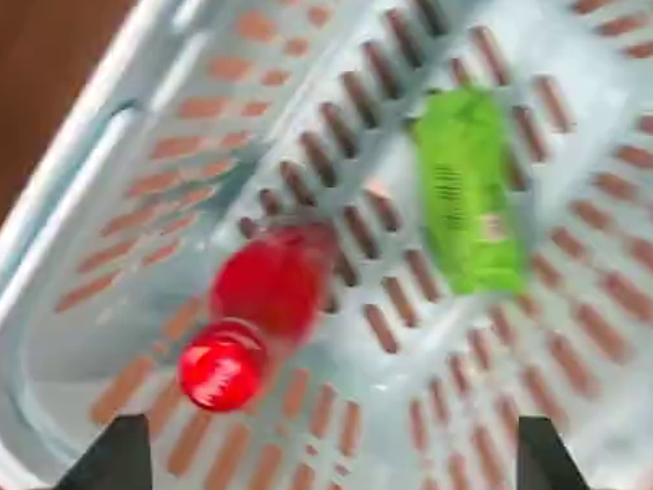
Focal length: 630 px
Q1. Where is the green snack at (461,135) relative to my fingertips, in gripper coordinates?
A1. Right by 0.054 m / up by 0.070 m / forward by 0.179 m.

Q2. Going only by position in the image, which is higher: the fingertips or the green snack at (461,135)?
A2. The green snack at (461,135).

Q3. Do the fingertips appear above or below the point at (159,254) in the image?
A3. Below.

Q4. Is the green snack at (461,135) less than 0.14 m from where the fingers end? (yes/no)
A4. No.

